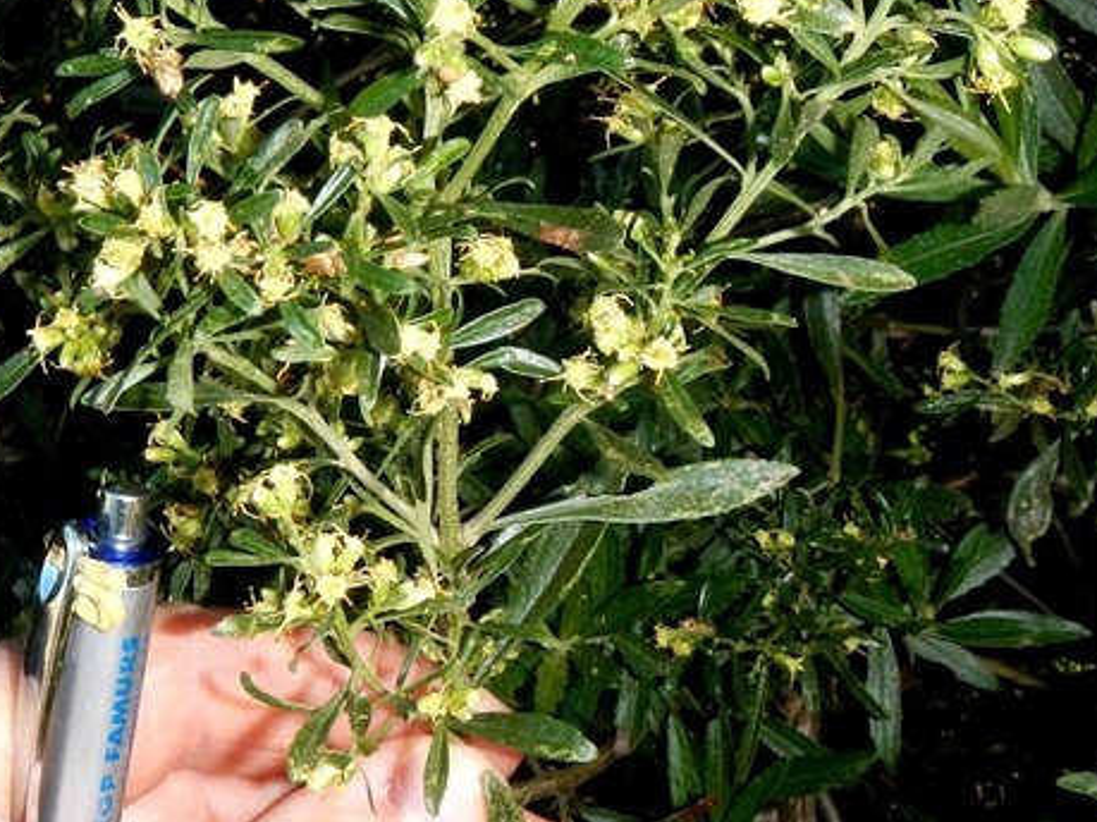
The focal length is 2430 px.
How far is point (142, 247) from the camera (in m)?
0.312
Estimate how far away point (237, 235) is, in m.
0.313
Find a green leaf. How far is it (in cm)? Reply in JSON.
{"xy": [670, 495], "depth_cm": 35.6}
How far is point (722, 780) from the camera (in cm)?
46.1
